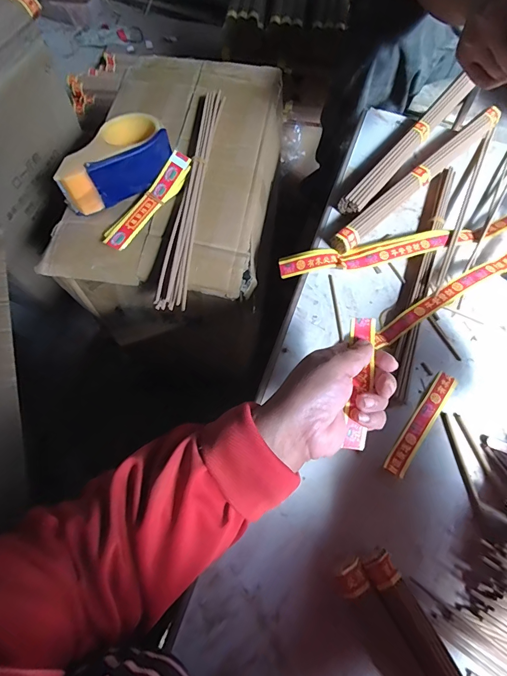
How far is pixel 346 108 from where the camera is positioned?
0.645 meters

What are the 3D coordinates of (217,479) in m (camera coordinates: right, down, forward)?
(-0.026, 0.101, 0.259)

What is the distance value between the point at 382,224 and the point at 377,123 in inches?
6.80

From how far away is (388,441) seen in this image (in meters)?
0.362

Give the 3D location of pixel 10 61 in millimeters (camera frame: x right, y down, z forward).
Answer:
(-361, -410, 544)

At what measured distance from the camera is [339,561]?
319 mm

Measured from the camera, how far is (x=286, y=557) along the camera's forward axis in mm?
324

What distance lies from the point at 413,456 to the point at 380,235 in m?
0.259

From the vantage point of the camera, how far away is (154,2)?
121.1 centimetres

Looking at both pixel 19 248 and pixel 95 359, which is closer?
pixel 19 248

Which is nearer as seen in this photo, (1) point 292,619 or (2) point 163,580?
(2) point 163,580

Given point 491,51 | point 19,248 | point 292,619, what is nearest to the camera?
point 292,619

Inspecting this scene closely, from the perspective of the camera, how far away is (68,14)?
117.5 centimetres

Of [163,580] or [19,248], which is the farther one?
[19,248]

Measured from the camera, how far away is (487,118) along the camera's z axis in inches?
19.29

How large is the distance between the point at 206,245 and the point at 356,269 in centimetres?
19.1

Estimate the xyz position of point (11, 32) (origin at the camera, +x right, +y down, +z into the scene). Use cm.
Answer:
(-36.0, -45.4, 54.4)

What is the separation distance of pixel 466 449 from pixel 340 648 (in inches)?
8.24

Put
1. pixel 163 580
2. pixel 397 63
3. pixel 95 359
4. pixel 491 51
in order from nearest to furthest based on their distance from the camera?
pixel 163 580 < pixel 491 51 < pixel 397 63 < pixel 95 359

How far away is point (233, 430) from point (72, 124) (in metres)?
0.712

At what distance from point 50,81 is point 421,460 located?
2.560 ft

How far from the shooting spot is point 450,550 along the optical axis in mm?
328

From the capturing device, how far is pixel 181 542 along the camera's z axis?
24.6cm
